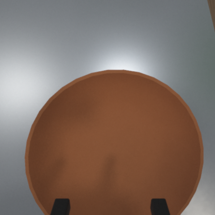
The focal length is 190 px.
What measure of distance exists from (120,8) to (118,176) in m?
0.179

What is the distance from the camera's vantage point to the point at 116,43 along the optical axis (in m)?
0.203

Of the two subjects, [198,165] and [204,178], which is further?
[204,178]

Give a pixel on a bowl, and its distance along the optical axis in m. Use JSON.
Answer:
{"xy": [114, 146], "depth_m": 0.207}

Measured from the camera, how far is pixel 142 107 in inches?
7.89

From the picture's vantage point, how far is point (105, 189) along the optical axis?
0.688ft

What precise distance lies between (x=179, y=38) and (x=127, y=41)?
0.057 meters

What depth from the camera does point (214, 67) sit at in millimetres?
211

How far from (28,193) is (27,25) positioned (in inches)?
6.90

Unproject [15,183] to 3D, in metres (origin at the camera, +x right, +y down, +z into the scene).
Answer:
(-0.098, 0.081, 0.208)

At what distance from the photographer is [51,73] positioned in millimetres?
202

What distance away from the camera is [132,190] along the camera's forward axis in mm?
209

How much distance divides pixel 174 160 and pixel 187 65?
0.339ft

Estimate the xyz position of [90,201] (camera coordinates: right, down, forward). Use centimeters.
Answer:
(-1.8, 9.8, 20.2)

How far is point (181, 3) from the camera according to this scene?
0.204 meters

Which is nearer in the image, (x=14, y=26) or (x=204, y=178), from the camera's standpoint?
(x=14, y=26)

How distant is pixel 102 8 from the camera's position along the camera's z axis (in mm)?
200
